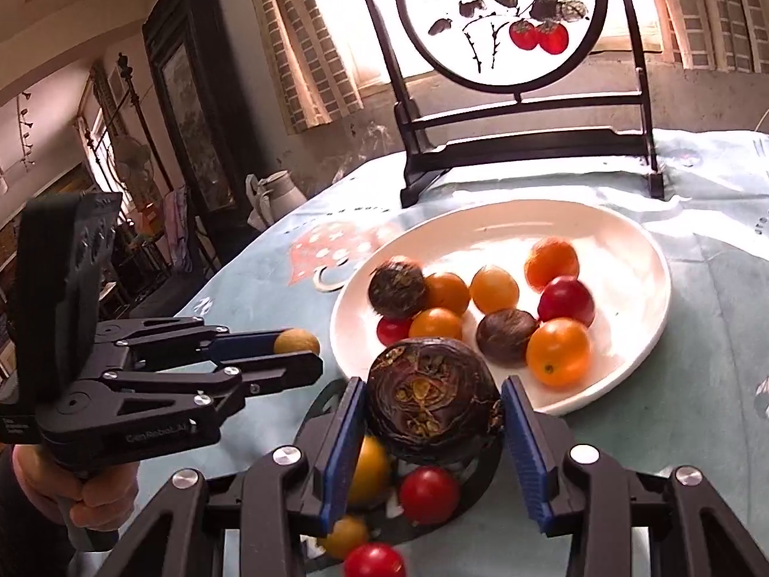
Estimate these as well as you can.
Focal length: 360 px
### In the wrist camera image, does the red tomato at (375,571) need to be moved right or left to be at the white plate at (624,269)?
right

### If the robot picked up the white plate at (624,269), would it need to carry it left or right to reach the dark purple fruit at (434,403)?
left

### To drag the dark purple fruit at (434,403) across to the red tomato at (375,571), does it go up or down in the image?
down

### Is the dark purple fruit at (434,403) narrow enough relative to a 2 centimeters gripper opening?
No

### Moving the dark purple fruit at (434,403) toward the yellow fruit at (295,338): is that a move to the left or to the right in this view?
left

